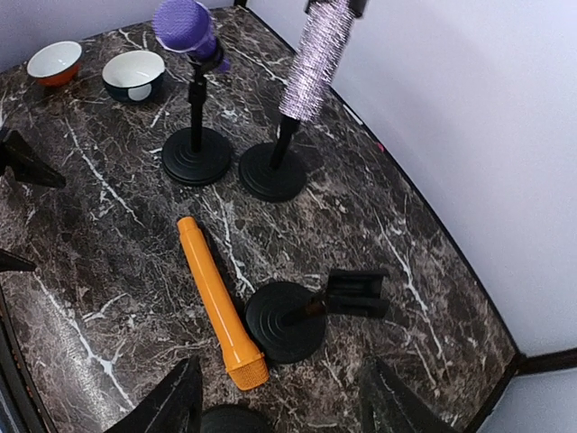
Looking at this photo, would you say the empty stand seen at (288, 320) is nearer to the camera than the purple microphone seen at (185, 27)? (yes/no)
No
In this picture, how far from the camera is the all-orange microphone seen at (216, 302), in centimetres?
35.8
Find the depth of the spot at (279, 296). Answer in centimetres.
39.6
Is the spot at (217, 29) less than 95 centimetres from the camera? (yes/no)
Yes
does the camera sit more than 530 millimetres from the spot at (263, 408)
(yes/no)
No
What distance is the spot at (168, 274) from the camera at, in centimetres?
38.7
